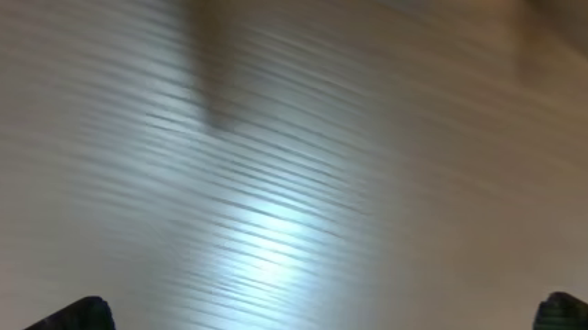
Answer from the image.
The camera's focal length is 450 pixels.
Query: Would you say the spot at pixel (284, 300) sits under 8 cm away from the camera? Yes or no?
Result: No
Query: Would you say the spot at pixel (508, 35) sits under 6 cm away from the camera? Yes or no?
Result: No
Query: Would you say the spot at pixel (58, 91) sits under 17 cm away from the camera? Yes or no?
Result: Yes
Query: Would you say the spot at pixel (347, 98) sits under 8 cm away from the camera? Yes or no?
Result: No
